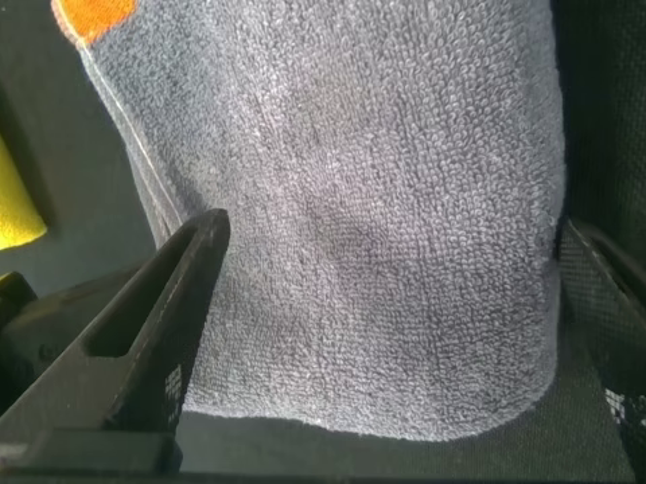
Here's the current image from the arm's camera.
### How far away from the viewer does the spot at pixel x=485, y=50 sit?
103 mm

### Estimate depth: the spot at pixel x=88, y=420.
68 mm

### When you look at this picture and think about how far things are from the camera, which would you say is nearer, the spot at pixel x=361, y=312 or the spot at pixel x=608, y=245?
the spot at pixel x=608, y=245

